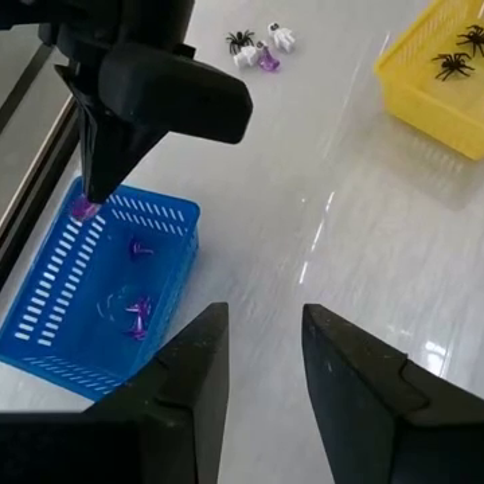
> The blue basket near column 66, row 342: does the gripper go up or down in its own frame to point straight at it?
Down
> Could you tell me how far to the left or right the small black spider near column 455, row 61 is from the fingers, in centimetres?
Right by 18.9 cm
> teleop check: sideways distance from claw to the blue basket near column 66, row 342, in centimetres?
Left by 14.4 cm
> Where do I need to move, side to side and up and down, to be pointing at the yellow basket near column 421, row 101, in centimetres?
Right by 13.4 cm / up by 4.7 cm
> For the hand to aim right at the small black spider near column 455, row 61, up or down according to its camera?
Up
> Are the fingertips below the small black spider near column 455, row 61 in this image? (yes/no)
Yes
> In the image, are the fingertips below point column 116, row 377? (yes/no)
No
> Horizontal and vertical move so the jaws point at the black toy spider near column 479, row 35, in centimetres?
Right by 21.3 cm / up by 10.1 cm
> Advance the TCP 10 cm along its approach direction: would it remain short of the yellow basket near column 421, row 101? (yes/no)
Yes
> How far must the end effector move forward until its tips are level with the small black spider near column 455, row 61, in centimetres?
31.7 cm
